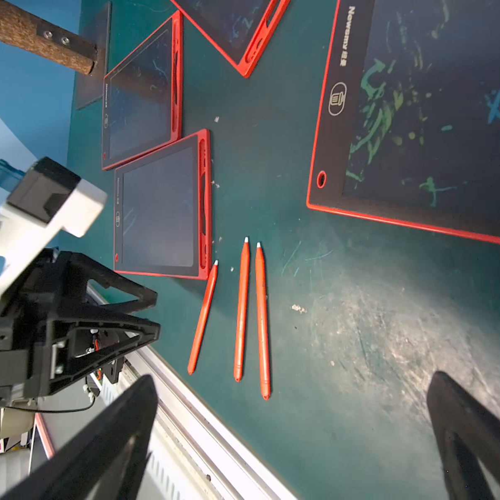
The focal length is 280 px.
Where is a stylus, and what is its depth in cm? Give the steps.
Pixel: (211, 278)
Edge pixels: (190, 374), (216, 260)
Size in pixels = √((216 − 190)² + (374 − 260)²) = 117 px
True size ≈ 12.0 cm
Depth = focal length × true size ÷ size in pixels = 280 × 12.0 ÷ 117 = 28.7 cm
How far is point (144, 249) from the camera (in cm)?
36.5
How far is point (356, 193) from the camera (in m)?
0.187
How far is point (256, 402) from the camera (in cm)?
23.9
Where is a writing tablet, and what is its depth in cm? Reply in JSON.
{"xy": [161, 184], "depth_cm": 33.9}
